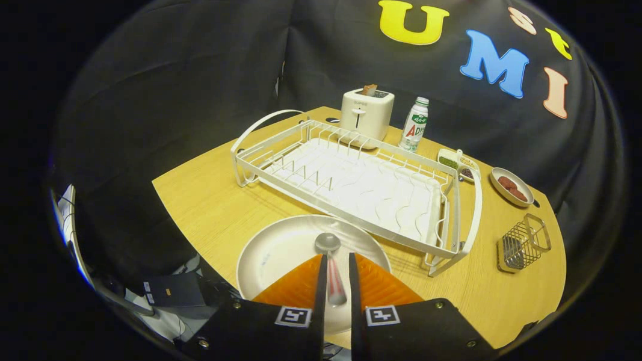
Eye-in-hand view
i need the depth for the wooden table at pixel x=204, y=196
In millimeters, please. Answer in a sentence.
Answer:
From where the picture was taken, the wooden table at pixel x=204, y=196 is about 349 millimeters away.
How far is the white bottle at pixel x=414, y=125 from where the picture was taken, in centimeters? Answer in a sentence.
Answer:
In camera coordinates, the white bottle at pixel x=414, y=125 has a depth of 47.1 centimeters.
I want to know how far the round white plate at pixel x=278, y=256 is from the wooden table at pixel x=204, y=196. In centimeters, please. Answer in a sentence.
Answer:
As the crow flies, the round white plate at pixel x=278, y=256 to the wooden table at pixel x=204, y=196 is 22.0 centimeters.
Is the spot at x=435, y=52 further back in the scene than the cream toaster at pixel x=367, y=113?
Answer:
Yes.
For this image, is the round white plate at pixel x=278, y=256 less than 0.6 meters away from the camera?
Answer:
Yes.
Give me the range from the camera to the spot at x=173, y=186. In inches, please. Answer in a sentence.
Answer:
The estimated depth of the spot at x=173, y=186 from the camera is 14.4 inches.
